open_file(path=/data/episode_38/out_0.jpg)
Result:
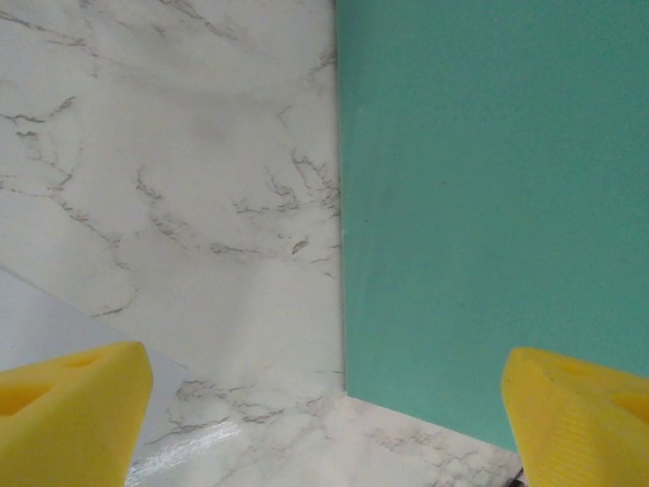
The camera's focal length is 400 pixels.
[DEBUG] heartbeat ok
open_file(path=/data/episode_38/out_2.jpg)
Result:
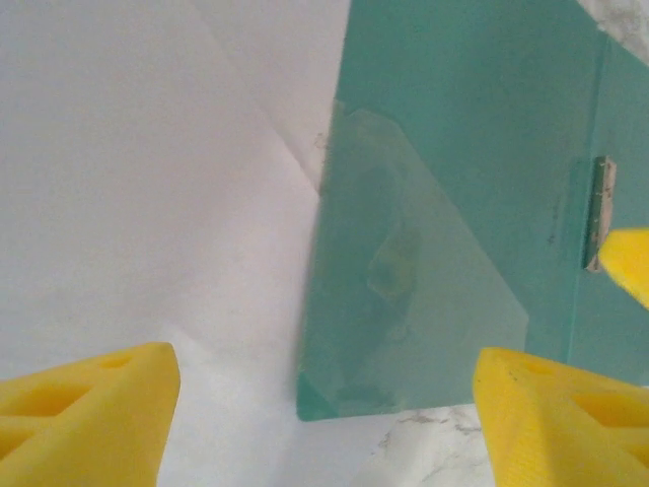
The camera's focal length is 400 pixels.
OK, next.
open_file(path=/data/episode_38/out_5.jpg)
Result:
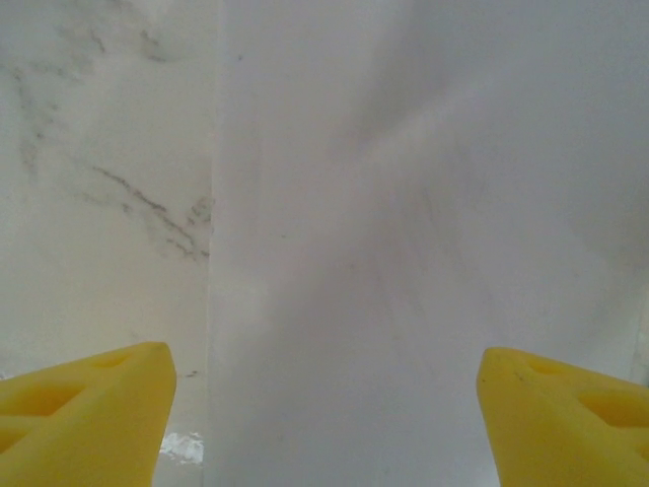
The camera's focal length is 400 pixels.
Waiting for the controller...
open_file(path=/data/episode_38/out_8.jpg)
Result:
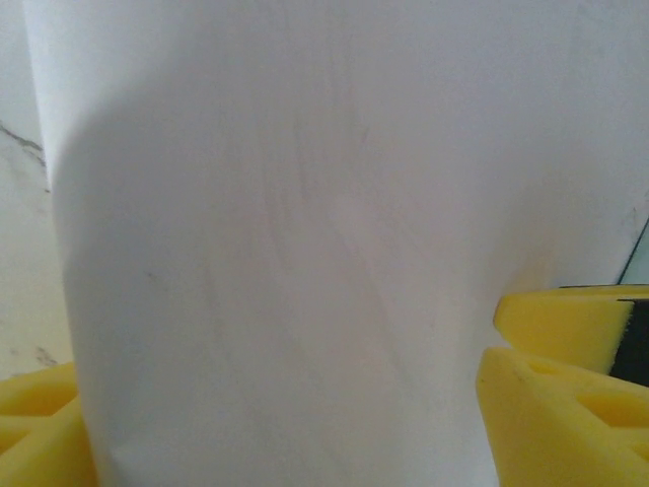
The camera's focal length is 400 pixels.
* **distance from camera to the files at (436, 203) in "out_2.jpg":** 24 cm
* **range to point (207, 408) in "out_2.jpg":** 18 cm
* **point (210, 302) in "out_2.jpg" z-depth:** 18 cm
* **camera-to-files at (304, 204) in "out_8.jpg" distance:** 11 cm
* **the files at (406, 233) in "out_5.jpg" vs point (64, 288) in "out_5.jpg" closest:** point (64, 288) in "out_5.jpg"
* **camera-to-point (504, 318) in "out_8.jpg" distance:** 15 cm
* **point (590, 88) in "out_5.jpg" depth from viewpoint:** 17 cm
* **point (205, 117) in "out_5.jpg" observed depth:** 11 cm
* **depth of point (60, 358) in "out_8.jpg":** 9 cm
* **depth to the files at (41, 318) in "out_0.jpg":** 17 cm
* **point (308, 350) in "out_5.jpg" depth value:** 13 cm
